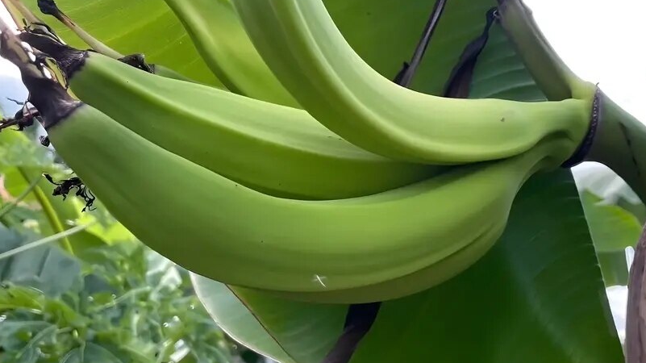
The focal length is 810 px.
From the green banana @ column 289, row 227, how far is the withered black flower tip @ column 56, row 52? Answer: Approximately 13.0 cm
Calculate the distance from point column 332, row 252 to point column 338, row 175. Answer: Approximately 7.6 cm
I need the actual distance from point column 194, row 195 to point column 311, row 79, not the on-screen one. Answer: Approximately 7.8 cm
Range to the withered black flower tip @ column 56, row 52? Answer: Approximately 35.9 cm
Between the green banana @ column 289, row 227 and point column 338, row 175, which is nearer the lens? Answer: The green banana @ column 289, row 227
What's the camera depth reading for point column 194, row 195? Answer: Approximately 33.0 cm
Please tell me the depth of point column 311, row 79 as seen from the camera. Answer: Approximately 37.5 cm
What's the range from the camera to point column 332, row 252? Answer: Approximately 35.6 cm
